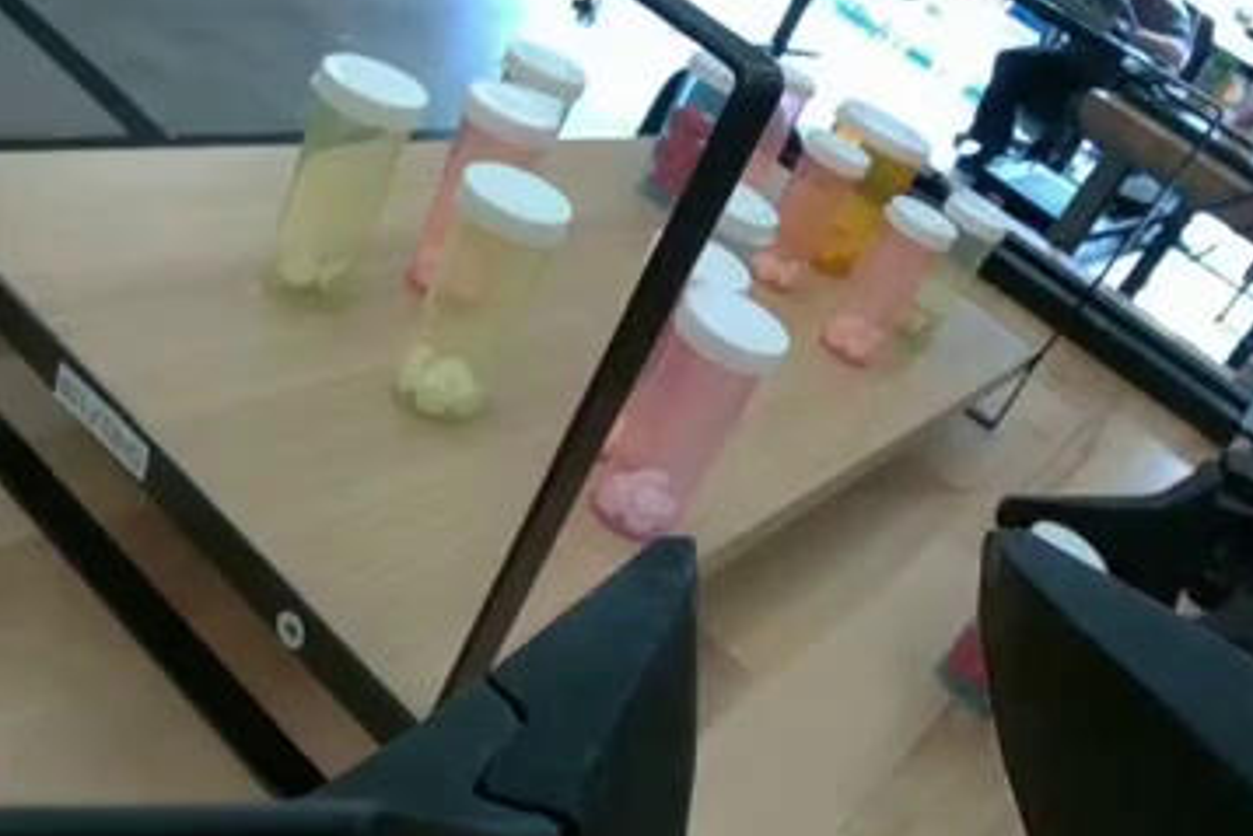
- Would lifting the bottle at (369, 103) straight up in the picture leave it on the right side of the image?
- No
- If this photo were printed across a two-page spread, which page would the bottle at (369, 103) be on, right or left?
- Left
